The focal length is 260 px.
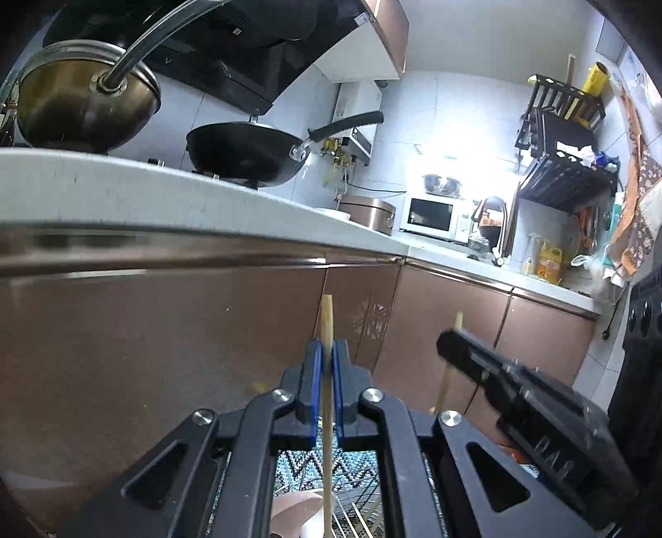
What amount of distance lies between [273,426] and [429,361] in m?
0.990

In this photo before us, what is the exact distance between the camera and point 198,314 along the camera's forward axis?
22.0 centimetres

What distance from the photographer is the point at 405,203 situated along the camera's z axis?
4.761 ft

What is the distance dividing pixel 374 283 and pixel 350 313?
145 mm

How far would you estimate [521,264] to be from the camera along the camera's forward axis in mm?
1135

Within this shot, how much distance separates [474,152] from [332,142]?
0.873 meters

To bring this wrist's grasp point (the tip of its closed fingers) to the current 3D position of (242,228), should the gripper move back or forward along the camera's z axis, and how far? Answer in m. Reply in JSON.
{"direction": "forward", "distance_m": 0.105}

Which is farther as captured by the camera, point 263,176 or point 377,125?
point 377,125

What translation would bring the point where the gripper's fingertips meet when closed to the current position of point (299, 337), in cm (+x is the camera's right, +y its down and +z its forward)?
(-4.6, 6.1, 27.4)

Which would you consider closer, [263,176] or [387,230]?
[263,176]

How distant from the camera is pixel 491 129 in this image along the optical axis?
1143mm

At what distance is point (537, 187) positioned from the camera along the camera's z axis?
0.887 m

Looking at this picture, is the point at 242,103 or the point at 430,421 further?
the point at 242,103

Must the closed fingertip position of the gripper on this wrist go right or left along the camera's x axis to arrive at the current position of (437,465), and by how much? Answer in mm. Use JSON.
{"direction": "right", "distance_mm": 32}

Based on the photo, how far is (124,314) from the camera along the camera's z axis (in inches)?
5.93

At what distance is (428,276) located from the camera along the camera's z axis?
910 mm

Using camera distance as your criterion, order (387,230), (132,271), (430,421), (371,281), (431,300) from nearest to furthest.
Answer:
(430,421)
(132,271)
(371,281)
(431,300)
(387,230)

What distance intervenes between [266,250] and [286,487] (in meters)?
0.302

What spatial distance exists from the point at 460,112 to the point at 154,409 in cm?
190.8

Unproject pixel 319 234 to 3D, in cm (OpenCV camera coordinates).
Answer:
(-1.2, -6.4, 36.2)

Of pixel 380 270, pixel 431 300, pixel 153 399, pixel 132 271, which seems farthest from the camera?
pixel 431 300

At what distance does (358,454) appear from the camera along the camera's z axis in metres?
0.325

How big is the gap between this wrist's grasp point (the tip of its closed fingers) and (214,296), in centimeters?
15.3

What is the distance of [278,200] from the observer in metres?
0.268

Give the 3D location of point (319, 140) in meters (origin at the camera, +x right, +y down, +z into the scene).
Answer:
(-0.017, -0.299, 0.494)

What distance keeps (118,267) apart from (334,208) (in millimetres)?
1434

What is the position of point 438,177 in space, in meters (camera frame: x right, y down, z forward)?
(0.661, -0.605, 1.328)
